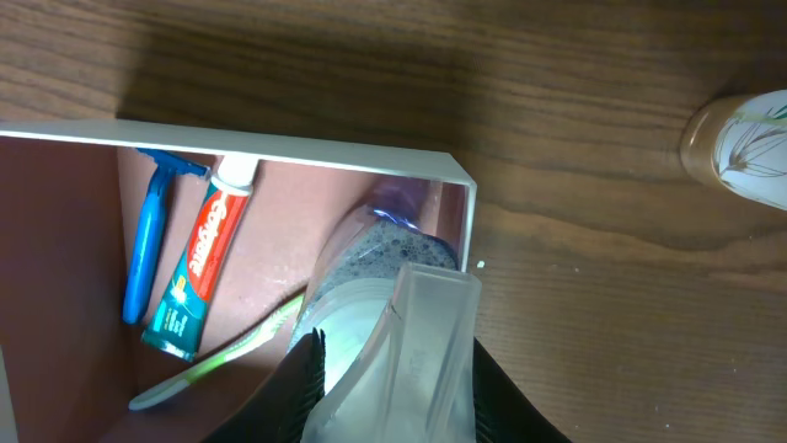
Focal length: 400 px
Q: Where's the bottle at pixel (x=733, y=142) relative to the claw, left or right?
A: Easy: right.
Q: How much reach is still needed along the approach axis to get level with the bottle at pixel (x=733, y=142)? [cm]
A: 10.2 cm.
